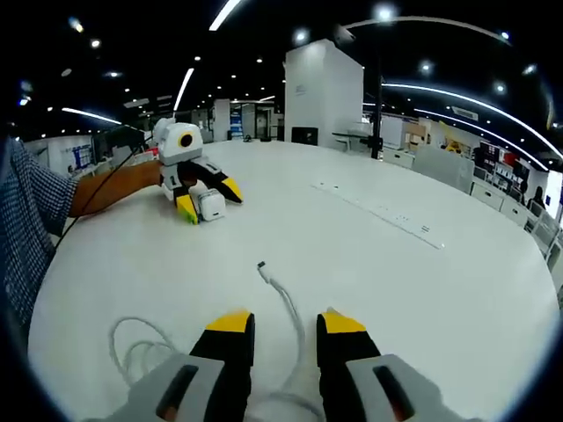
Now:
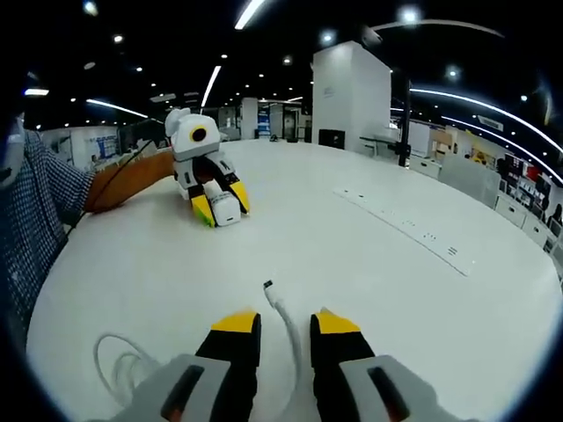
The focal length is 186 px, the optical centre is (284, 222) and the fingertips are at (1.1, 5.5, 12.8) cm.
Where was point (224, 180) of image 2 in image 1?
[212, 179]
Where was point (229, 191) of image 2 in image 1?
[215, 188]
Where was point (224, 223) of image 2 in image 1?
[210, 218]
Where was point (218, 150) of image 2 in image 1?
[202, 154]
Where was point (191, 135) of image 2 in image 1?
[179, 141]
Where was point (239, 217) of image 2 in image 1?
[225, 212]
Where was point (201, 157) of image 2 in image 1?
[186, 162]
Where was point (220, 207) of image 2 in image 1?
[206, 203]
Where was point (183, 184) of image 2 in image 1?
[169, 185]
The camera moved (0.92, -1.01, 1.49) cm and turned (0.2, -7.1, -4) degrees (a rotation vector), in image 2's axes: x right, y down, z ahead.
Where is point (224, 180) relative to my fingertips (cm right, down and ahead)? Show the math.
Same point in image 1: (212, 179)
Lens distortion: too large to triangulate
Depth by eye ≈ 27.1 cm
Right of the camera ≈ -9.2 cm
Down from the camera ≈ -6.4 cm
Offset = (right, down, depth) - fingertips = (-9.2, -6.4, 27.1) - (1.1, 5.5, 12.8) = (-10.3, -11.9, 14.3) cm
Would the fingertips close on that exact spot? no
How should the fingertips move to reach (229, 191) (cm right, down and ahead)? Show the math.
Same point in image 1: (215, 188)
Lens distortion: too large to triangulate
Depth by eye ≈ 26.9 cm
Right of the camera ≈ -8.3 cm
Down from the camera ≈ -4.7 cm
Offset = (right, down, depth) - fingertips = (-8.3, -4.7, 26.9) - (1.1, 5.5, 12.8) = (-9.4, -10.2, 14.1) cm
Would the fingertips close on that exact spot? no
